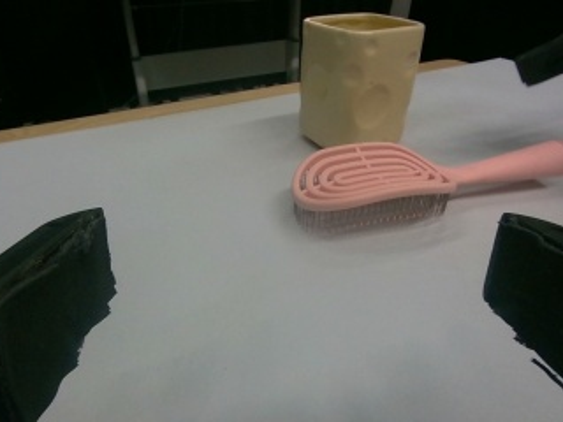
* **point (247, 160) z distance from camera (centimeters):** 35
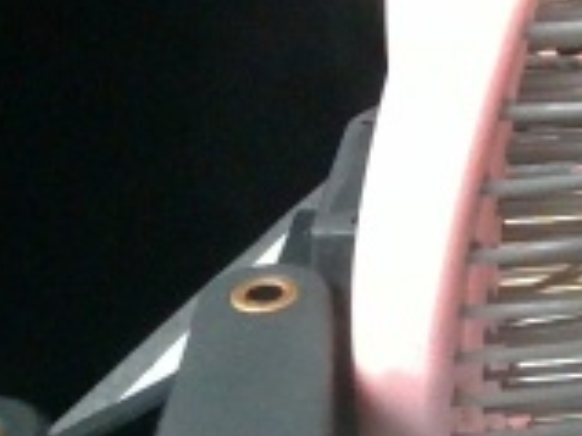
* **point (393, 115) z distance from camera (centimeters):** 7
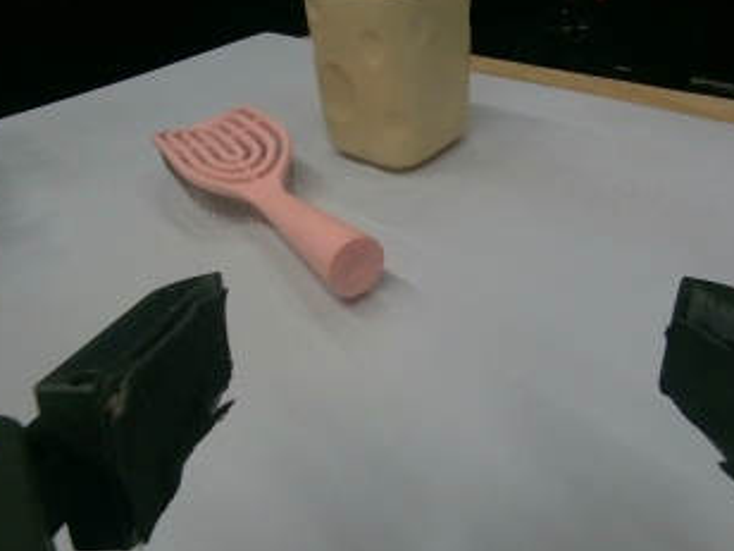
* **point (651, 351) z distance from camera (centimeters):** 21
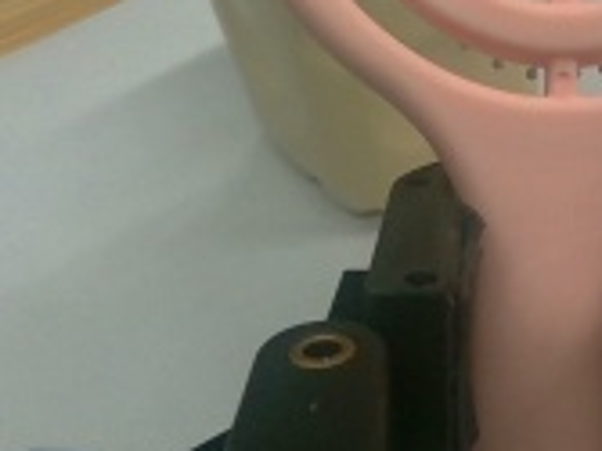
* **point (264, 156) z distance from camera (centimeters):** 29
